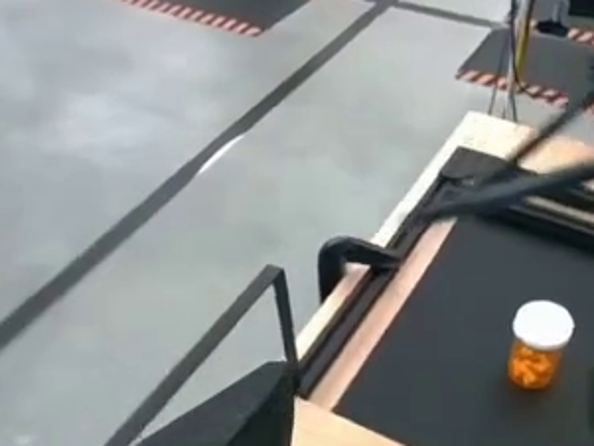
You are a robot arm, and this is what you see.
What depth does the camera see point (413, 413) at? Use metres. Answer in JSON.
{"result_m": 0.51}
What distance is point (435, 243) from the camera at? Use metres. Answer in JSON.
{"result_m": 0.65}
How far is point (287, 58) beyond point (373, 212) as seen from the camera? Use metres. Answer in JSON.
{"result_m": 0.74}
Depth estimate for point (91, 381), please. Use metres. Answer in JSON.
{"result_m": 1.58}
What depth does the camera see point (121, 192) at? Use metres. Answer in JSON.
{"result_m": 2.12}
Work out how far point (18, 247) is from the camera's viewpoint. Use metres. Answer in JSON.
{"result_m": 1.96}
